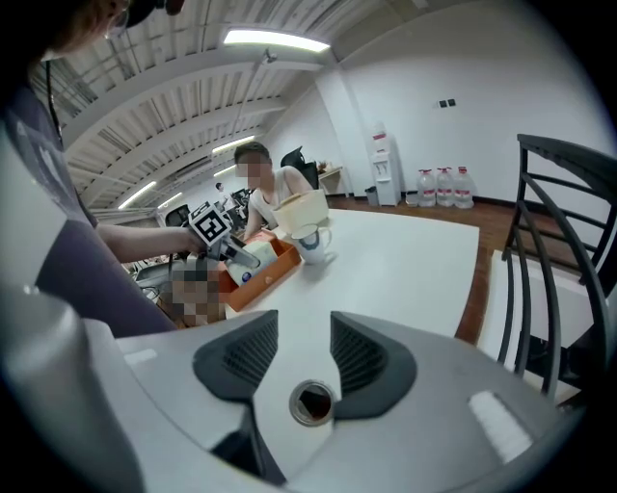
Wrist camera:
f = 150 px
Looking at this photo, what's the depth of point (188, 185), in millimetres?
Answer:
Somewhere near 3896 mm.
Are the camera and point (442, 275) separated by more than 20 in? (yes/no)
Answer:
No
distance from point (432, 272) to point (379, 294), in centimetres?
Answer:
Around 11.6 cm.
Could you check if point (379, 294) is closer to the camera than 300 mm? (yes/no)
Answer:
Yes
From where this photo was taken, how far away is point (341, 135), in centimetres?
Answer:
About 213.9 cm.
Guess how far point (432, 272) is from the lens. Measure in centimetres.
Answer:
Estimated at 23.0 cm.
